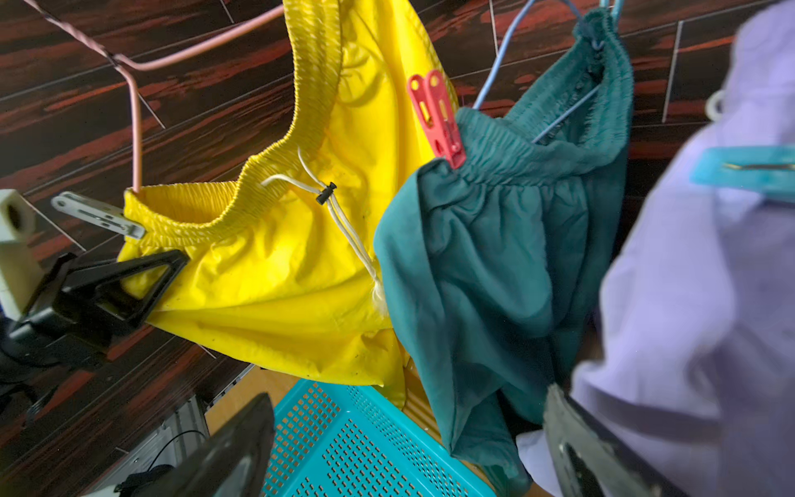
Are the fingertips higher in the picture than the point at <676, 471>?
yes

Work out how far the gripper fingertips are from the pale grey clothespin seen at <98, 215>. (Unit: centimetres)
30.9 cm

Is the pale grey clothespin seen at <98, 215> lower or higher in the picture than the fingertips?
higher

